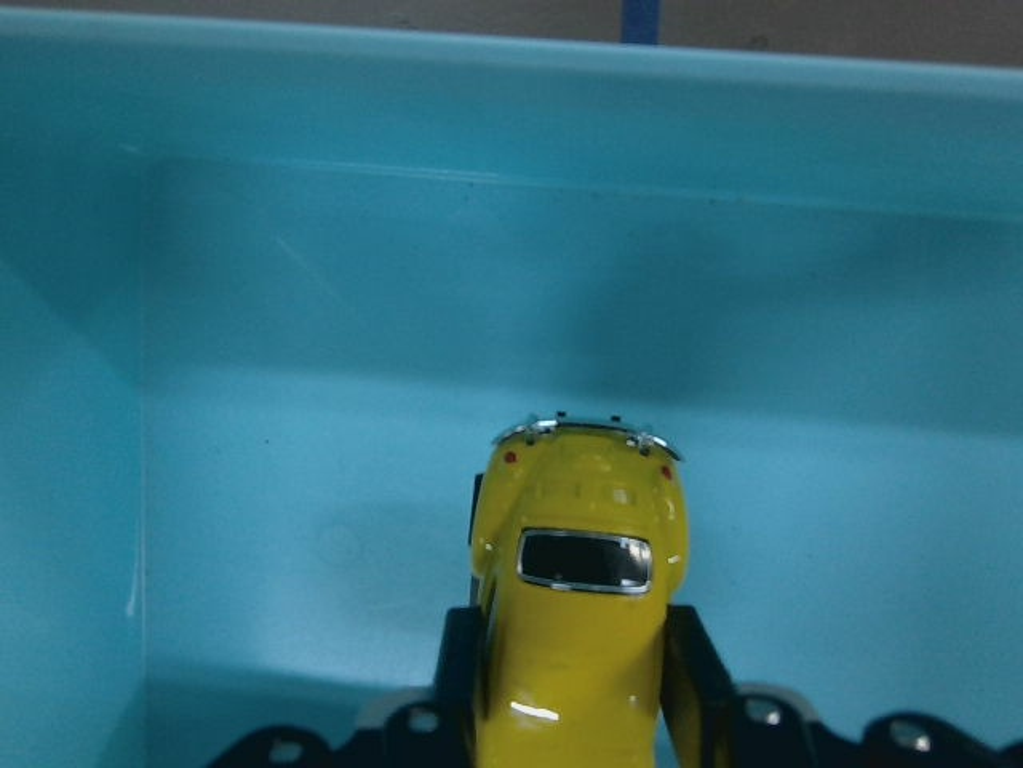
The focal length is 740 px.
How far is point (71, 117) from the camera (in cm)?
17.1
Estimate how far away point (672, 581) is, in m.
0.152
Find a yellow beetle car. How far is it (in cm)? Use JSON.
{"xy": [581, 528], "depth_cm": 14.3}
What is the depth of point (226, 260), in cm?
21.8
